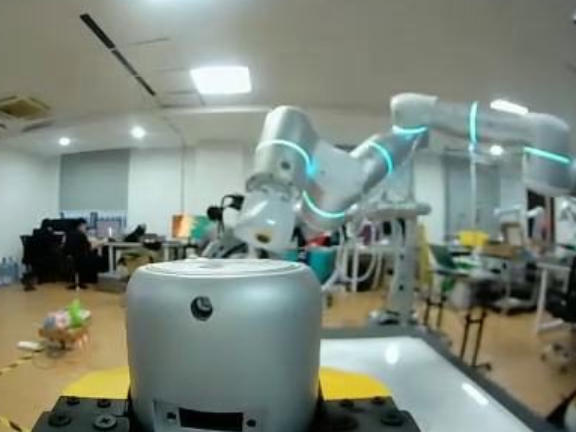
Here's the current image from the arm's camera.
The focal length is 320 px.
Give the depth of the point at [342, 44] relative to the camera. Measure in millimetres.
2555 millimetres
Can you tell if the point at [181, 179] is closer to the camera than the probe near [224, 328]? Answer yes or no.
no
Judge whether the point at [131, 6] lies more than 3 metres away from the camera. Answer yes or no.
no
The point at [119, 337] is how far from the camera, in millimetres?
2434 millimetres
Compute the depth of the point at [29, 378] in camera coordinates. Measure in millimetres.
1378 millimetres
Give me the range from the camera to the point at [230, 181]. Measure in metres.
5.08 metres
